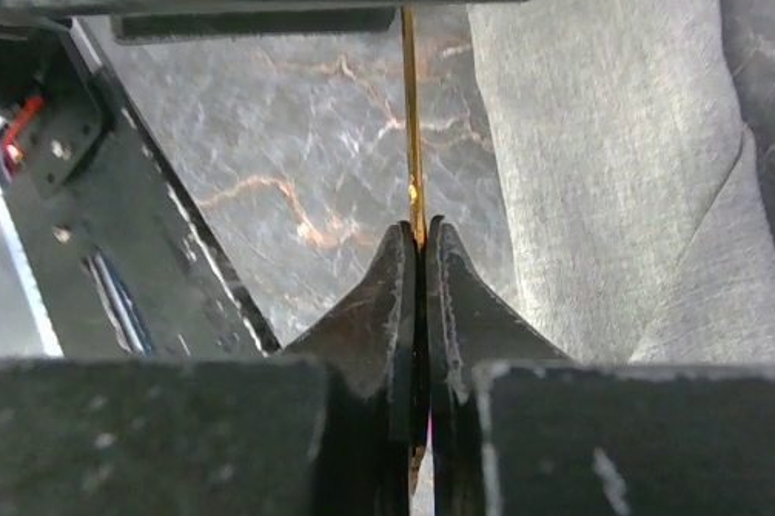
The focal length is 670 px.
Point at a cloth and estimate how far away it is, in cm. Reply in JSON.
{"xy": [649, 282], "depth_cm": 21.5}
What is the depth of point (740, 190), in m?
0.201
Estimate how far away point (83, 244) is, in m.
0.388
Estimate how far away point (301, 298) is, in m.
0.305
